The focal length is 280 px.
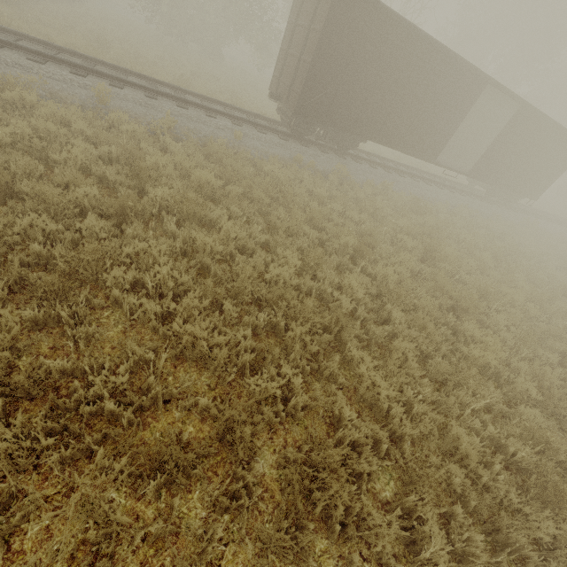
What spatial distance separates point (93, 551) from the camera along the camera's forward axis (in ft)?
7.61

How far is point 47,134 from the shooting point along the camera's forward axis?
6.13 m

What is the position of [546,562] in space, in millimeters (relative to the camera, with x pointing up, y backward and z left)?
(-3315, -3373, -3125)

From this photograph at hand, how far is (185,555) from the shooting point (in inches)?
97.9

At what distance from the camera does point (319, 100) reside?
10359 millimetres

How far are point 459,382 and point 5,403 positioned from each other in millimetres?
6338

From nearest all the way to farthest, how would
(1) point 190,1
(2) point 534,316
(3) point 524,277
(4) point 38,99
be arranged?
1. (4) point 38,99
2. (2) point 534,316
3. (3) point 524,277
4. (1) point 190,1

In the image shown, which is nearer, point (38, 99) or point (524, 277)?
point (38, 99)

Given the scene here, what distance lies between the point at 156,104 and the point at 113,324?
28.3 feet

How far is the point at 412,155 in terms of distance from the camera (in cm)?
1315

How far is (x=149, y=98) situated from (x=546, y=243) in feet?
69.8

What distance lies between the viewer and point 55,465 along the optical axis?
8.13ft

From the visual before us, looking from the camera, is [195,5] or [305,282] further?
[195,5]

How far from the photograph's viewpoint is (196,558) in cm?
250

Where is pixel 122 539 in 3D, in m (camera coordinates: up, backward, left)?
(-2.19, -2.43, 1.38)

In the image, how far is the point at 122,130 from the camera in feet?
24.5

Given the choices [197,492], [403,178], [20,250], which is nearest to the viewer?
[197,492]

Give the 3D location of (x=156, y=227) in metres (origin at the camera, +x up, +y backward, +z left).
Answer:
(1.13, -5.68, 2.55)

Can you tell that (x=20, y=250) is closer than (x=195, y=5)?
Yes

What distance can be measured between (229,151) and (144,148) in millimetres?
2772

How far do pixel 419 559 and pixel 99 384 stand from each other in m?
3.77

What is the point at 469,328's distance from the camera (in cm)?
617
